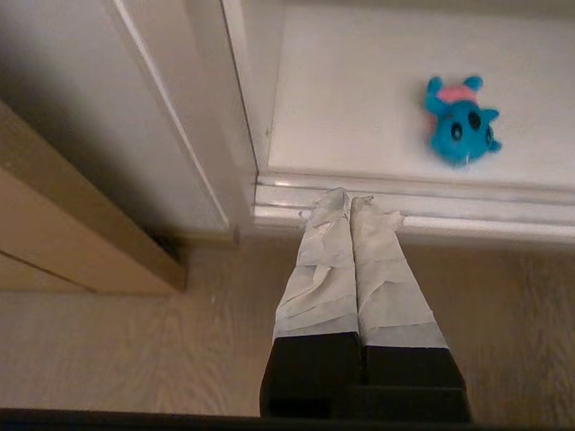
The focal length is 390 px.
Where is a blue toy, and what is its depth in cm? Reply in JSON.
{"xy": [463, 139], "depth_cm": 64.7}
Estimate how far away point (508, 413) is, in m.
0.630
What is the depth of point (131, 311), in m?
0.676
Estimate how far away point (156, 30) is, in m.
0.303
